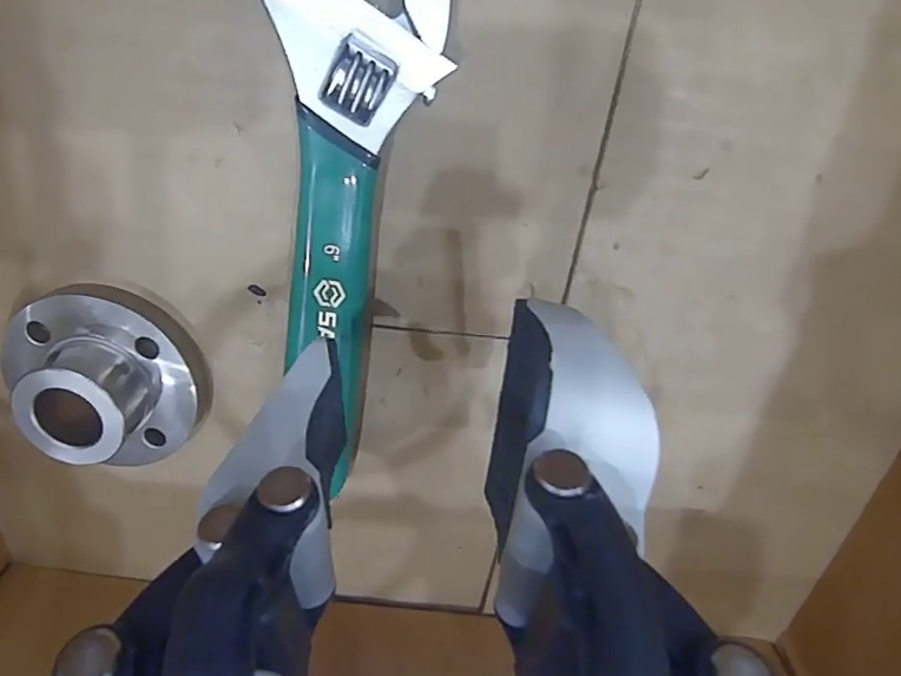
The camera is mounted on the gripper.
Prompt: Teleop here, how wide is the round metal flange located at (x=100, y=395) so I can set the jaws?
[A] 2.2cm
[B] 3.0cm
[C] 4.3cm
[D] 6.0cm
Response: D

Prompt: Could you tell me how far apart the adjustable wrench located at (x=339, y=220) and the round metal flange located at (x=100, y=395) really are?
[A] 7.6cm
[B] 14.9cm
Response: A

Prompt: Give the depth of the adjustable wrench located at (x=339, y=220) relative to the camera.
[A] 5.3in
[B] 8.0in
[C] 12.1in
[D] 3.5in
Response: A

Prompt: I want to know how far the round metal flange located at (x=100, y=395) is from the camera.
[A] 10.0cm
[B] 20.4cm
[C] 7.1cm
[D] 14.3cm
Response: D

